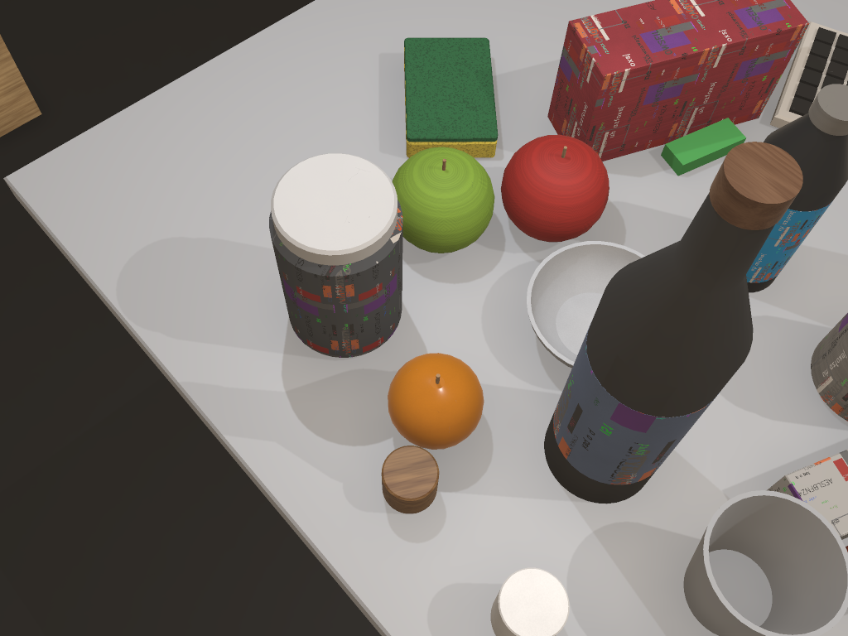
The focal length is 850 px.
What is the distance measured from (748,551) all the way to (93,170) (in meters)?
0.568

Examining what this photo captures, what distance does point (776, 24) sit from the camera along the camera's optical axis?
64.5cm

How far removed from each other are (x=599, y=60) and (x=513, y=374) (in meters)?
0.238

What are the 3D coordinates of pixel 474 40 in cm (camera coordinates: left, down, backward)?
(-4.4, -24.1, -73.8)

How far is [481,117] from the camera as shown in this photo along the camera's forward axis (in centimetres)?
69.5

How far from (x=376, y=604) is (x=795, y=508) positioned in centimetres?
25.8

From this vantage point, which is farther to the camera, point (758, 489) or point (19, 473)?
point (19, 473)

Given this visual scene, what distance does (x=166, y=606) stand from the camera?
124.2 centimetres

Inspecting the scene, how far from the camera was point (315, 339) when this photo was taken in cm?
59.3

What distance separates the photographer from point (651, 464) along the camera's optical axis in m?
0.505

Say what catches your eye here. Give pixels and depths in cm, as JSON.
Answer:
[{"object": "bottle", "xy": [668, 334], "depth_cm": 39.0}, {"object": "jar", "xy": [339, 252], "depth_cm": 49.8}]

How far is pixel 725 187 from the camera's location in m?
0.324

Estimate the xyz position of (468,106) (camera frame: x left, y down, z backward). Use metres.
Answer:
(-0.037, -0.174, -0.701)

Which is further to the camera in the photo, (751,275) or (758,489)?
(751,275)

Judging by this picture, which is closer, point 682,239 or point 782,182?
point 782,182

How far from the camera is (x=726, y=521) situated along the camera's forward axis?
1.677ft

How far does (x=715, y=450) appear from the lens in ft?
1.931

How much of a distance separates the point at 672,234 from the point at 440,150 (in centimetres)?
20.1
